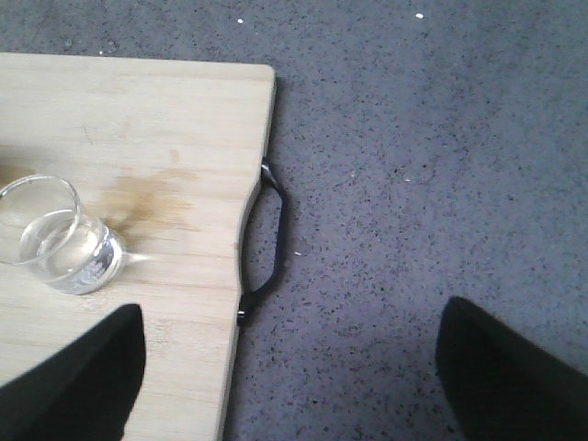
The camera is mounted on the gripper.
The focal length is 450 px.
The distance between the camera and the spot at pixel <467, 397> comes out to 10.2 cm.
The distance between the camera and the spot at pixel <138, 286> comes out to 26.6 cm.
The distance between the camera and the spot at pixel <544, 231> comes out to 29.0 cm.
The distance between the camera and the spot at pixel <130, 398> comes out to 10.3 cm.
